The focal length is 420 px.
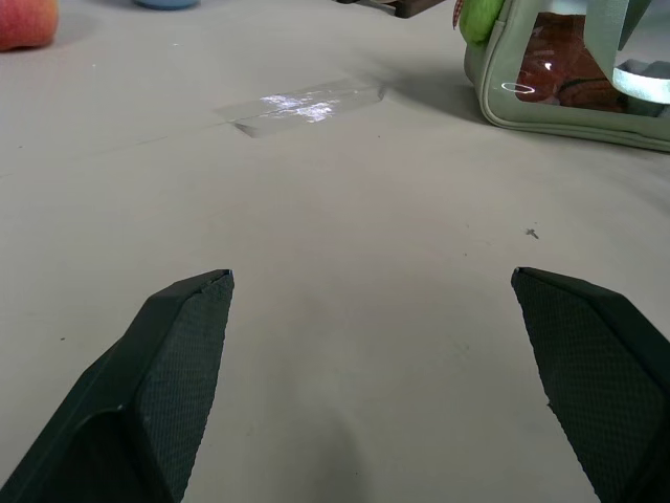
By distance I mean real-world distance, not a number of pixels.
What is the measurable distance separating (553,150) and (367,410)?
26.8cm

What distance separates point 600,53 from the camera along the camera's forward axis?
0.288 metres

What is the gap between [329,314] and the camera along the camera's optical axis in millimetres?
170

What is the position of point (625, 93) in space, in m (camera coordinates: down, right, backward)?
(-0.117, 0.214, -0.301)

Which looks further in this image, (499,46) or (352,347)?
(499,46)

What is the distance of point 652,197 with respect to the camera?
0.273 metres

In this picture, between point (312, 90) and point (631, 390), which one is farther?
point (312, 90)

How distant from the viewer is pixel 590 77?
31.3cm

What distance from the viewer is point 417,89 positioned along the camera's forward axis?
0.380 meters

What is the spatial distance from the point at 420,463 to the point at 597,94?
321 millimetres

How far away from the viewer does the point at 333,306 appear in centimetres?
17.4

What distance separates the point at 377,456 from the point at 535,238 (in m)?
0.154

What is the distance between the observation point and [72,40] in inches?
15.92

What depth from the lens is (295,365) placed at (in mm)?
151

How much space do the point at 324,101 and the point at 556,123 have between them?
0.622ft

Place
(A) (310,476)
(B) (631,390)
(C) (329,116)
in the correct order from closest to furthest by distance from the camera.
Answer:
(B) (631,390)
(A) (310,476)
(C) (329,116)

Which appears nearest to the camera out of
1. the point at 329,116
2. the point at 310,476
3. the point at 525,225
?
the point at 310,476

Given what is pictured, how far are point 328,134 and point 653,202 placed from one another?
0.735 ft

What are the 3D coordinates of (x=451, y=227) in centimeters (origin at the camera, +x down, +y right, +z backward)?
(-1.4, 6.4, -22.7)

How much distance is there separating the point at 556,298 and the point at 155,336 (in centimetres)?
7.7

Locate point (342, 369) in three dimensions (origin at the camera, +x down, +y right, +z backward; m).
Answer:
(0.043, 0.003, -0.152)

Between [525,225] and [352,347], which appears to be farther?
[525,225]

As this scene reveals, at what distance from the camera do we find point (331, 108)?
33.6 centimetres
